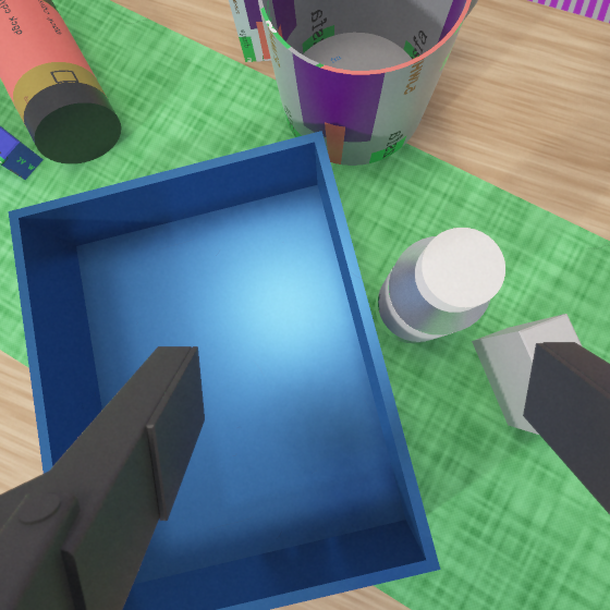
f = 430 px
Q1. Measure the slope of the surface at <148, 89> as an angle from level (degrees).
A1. 0

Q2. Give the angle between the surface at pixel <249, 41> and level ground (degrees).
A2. 90

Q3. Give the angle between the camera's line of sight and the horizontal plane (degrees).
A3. 81

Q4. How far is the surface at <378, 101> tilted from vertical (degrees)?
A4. 2

